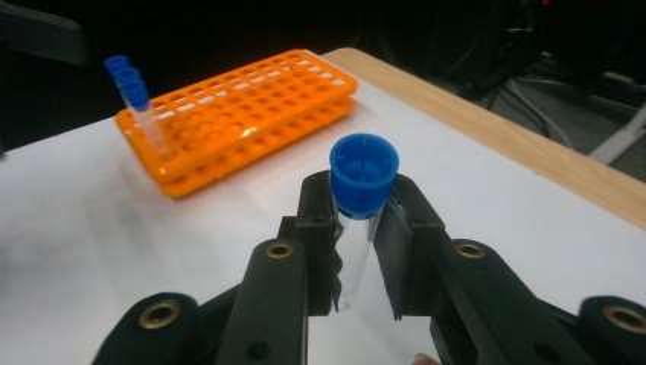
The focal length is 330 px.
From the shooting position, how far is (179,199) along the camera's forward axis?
322mm

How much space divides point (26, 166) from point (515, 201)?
51.3 cm

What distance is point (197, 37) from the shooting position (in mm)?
1003

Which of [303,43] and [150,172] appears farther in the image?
[303,43]

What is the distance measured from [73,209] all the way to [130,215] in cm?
6.0

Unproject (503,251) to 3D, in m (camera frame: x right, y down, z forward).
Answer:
(0.149, 0.058, 0.271)

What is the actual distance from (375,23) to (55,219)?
1.44 m

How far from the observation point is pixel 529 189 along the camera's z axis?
0.32 m

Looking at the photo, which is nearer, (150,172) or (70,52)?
(70,52)

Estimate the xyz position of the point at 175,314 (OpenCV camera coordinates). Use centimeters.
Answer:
(-2.3, 2.1, 5.2)

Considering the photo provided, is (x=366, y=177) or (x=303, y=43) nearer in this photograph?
(x=366, y=177)

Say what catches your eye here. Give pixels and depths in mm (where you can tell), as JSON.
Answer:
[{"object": "blue cap", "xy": [364, 174]}, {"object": "orange rack", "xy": [244, 114], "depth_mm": 340}]

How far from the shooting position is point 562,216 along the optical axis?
29.5cm

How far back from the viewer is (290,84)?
1.245 ft

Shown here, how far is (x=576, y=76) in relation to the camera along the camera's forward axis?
4.722ft

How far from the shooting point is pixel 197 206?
1.037 ft

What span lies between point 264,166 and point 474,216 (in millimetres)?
212

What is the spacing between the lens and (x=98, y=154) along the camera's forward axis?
14.77 inches
